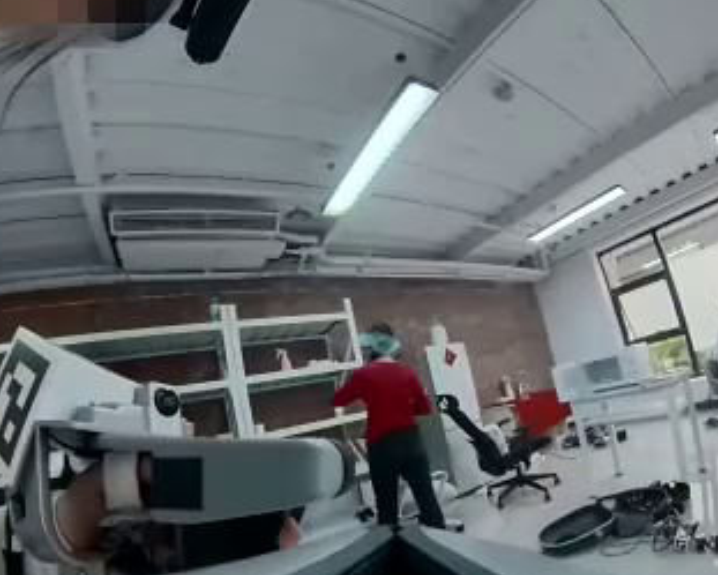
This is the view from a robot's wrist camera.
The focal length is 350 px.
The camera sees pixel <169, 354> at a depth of 275.5 centimeters.
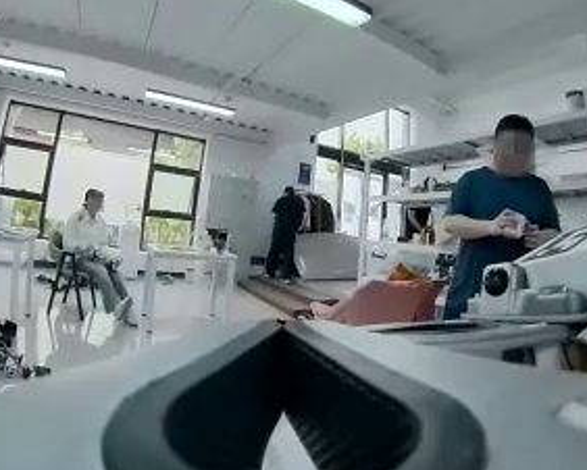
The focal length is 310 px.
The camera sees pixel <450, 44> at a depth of 238.2 centimeters.
